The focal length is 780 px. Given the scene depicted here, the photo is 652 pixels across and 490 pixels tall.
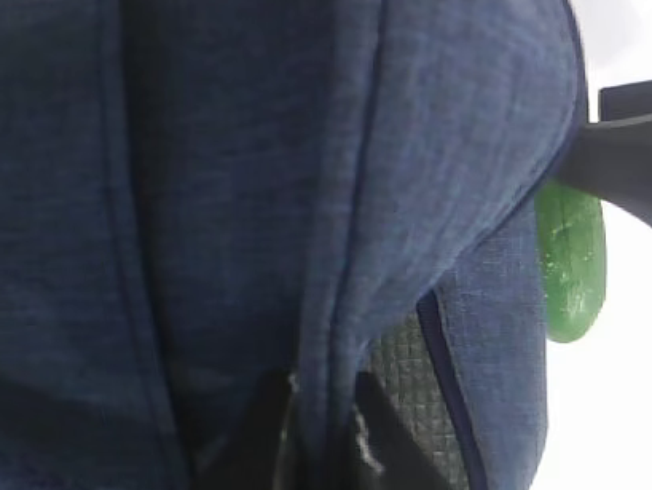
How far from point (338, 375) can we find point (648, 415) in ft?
1.45

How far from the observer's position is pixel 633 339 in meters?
0.48

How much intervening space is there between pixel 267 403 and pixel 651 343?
0.44 metres

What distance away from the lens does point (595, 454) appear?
18.38 inches

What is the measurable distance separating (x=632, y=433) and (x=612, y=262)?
10.4 centimetres

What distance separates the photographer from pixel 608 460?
472mm

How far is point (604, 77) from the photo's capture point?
1.536 ft

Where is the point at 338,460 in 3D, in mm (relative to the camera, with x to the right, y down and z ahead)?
(2, 26, 96)

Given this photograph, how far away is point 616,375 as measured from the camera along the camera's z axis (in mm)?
476

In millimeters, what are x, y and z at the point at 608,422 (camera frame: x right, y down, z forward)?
(166, 104, 472)

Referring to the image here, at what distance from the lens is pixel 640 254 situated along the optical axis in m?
0.49

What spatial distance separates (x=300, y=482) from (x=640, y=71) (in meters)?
0.46

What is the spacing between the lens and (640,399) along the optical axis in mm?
487

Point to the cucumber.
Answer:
[574, 267]

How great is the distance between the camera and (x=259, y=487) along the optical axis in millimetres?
84
